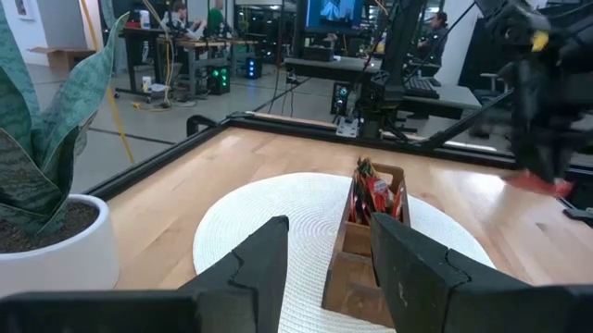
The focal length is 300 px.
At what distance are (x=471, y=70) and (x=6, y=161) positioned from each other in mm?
3803

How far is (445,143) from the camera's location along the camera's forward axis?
2.437 feet

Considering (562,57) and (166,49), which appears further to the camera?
(166,49)

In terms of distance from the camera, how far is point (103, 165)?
7.040 ft

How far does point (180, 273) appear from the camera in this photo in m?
0.33

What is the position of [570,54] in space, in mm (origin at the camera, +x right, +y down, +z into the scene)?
(344, -147, 377)

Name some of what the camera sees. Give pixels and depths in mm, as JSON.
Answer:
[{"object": "tray", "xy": [357, 259], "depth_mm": 274}]

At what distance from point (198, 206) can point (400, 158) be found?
18.28 inches

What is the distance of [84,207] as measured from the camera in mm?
296

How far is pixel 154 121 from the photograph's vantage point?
303.2 centimetres

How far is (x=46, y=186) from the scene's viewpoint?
0.23 m

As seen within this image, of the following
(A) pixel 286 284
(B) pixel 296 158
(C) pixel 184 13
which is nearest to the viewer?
(A) pixel 286 284

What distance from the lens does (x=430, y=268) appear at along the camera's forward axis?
0.215 feet

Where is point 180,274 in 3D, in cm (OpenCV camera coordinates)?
(-13.0, 11.4, 32.5)

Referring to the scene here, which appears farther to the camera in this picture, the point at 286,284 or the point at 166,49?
the point at 166,49

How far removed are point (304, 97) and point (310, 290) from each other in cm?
373.8

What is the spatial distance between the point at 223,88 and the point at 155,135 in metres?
1.74

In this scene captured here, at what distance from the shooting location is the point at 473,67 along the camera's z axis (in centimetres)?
319.8
